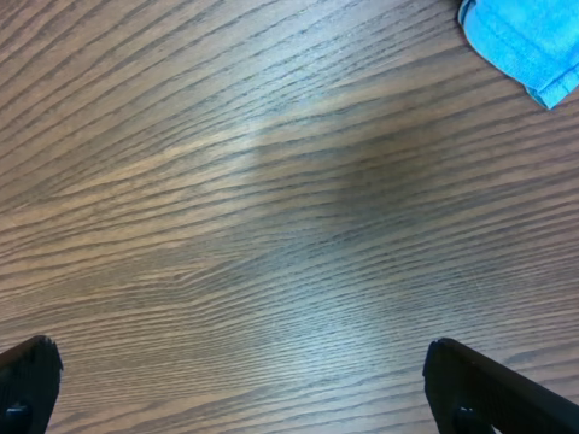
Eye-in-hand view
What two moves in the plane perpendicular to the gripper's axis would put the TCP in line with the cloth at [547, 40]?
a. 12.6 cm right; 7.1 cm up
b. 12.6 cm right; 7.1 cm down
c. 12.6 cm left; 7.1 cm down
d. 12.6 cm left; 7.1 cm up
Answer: a.
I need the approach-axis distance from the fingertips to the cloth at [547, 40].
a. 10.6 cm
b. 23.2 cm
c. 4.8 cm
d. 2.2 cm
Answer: a.
